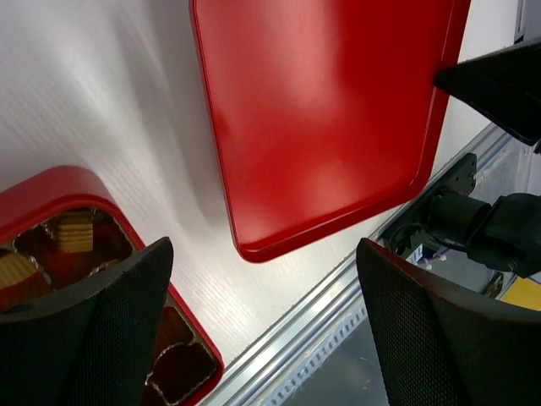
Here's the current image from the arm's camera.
(1) How deep is the red lid @ (327, 109) relative to the fingertips, in the gripper's pointing direction in cm?
Solution: 11.0 cm
(2) tcp to the red box @ (61, 189) along the approach axis, how far
Use cm.
Solution: 2.6 cm
(3) Which way is the red box @ (61, 189) from the gripper, left or right?
Solution: left
(4) Would the tool's pointing direction hit within 2 cm of the red lid @ (327, 109)? Write 1 for yes and 0 for no.
Solution: 0
